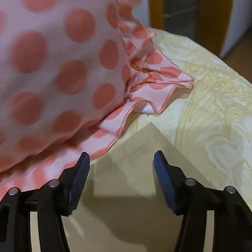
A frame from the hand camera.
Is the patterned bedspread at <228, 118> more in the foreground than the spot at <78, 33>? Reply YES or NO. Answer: NO.
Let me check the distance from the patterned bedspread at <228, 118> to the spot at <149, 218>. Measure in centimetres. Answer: About 13 cm.
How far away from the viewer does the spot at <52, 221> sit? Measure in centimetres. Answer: About 5 cm.
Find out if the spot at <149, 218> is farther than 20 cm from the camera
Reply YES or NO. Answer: NO.
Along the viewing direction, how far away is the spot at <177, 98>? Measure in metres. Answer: About 0.16 m.
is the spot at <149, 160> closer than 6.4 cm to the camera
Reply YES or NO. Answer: NO.
